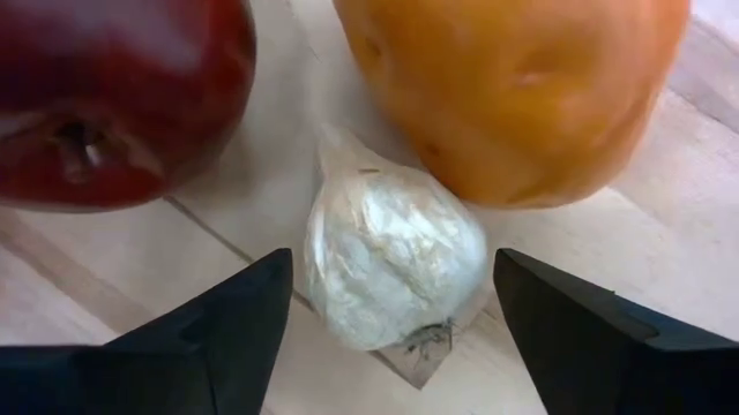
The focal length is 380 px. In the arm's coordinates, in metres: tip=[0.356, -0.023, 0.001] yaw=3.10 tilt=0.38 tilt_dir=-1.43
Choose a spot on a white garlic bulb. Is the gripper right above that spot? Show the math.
White garlic bulb: pixel (396, 249)
Going straight down, the gripper lands at: (404, 268)
Gap right in the picture ~ -0.002 m
Gap up in the picture ~ 0.009 m
Picture right, in the arm's axes = (cos(yaw), sin(yaw)) = (cos(3.10), sin(3.10)) = (-0.999, 0.042)
Picture up, in the arm's axes = (-sin(yaw), cos(yaw)) = (-0.042, -0.999)
Move = gap right * picture right + gap up * picture up = -0.002 * (-0.999, 0.042) + 0.009 * (-0.042, -0.999) = (0.002, -0.009) m
Goal = tip + move = (0.356, -0.023) + (0.002, -0.009) = (0.358, -0.032) m
Distance to move = sqrt(0.002**2 + (-0.009)**2) = 0.009 m
Lined up (within 0.02 m)? 0.009 < 0.02, so yes
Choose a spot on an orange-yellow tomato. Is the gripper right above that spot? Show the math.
Orange-yellow tomato: pixel (516, 82)
Going straight down, the gripper lands at: (404, 268)
Gap right in the picture ~ 0.017 m
Gap up in the picture ~ 0.038 m
Picture right, in the arm's axes = (cos(yaw), sin(yaw)) = (cos(3.10), sin(3.10)) = (-0.999, 0.042)
Picture up, in the arm's axes = (-sin(yaw), cos(yaw)) = (-0.042, -0.999)
Move = gap right * picture right + gap up * picture up = 0.017 * (-0.999, 0.042) + 0.038 * (-0.042, -0.999) = (-0.019, -0.037) m
Goal = tip + move = (0.356, -0.023) + (-0.019, -0.037) = (0.337, -0.060) m
Distance to move = sqrt((-0.019)**2 + (-0.037)**2) = 0.042 m
Lined up (within 0.02 m)? 0.042 >= 0.02, so no
